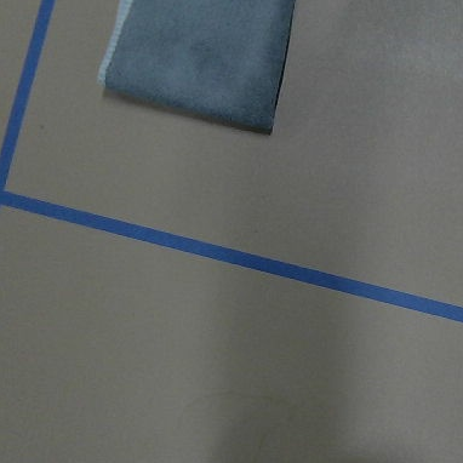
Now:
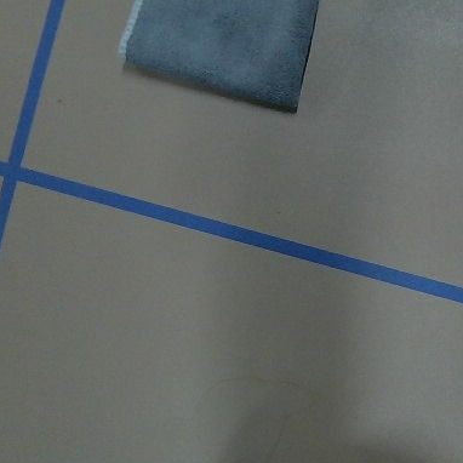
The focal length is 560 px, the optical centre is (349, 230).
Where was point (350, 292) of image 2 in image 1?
[327, 307]
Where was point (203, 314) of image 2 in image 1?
[183, 332]
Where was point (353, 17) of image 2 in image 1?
[324, 42]
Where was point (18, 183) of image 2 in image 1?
[1, 207]
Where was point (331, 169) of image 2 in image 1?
[306, 187]
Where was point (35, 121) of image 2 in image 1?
[18, 147]
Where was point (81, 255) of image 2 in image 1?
[64, 276]
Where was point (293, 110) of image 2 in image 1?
[269, 132]
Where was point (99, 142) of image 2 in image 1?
[81, 166]
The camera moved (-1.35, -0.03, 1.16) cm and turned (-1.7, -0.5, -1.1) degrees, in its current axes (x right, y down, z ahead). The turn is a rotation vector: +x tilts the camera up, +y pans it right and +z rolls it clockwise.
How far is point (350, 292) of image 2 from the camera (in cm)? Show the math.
Same point in image 1: (327, 307)
Lens distortion: small
Without the rotation = (327, 307) rotated by (1.7, 0.5, 1.1) degrees = (331, 290)
Shift in x = 331 - 350 = -19 px
Pixels from centre = 331 - 349 = -18 px
Depth = (focal length × move right - pixels from centre × move ahead) / shift = (560 × (-1.35) - (-18) × 1.16) / (-19) = (-756 - (-20.88)) / (-19) = -735.12 / (-19) = 38.7 cm
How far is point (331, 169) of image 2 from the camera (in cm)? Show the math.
Same point in image 1: (306, 187)
Lens distortion: small
Without the rotation = (306, 187) rotated by (1.7, 0.5, 1.1) degrees = (312, 170)
Shift in x = 312 - 331 = -19 px
Pixels from centre = 312 - 349 = -37 px
Depth = (focal length × move right - pixels from centre × move ahead) / shift = (560 × (-1.35) - (-37) × 1.16) / (-19) = (-756 - (-42.92)) / (-19) = -713.08 / (-19) = 37.5 cm
